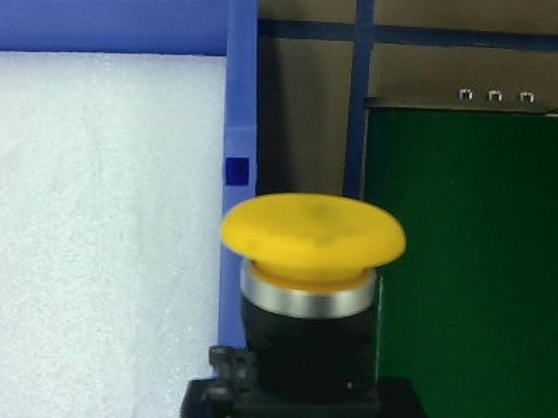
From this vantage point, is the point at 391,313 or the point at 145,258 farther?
the point at 145,258

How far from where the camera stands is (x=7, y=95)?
0.329m

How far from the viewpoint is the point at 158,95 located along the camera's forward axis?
1.089 ft

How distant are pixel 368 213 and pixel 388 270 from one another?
0.154 m

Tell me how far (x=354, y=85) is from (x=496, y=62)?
0.080 metres

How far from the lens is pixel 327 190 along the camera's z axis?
1.210 feet

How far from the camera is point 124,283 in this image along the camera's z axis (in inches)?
13.27

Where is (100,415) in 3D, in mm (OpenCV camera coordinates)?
(-93, 108, 341)

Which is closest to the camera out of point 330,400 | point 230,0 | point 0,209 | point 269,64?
point 330,400

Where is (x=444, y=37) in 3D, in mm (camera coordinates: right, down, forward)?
(92, -96, 365)

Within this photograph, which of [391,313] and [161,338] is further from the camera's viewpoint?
[161,338]

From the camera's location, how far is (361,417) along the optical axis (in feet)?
0.458

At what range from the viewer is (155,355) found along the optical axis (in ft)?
1.117

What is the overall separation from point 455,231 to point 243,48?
128mm

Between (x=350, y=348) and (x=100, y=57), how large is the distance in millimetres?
241

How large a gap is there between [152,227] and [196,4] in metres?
0.114

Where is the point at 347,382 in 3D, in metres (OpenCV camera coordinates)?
(0.015, 0.037, 0.143)

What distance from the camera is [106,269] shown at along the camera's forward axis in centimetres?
33.6

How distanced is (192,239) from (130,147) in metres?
0.058

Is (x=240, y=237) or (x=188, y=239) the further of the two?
(x=188, y=239)

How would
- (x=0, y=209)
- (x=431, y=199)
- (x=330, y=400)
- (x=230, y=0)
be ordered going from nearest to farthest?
(x=330, y=400), (x=230, y=0), (x=431, y=199), (x=0, y=209)

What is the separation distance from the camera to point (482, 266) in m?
0.305

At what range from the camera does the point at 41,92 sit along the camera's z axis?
33.0cm
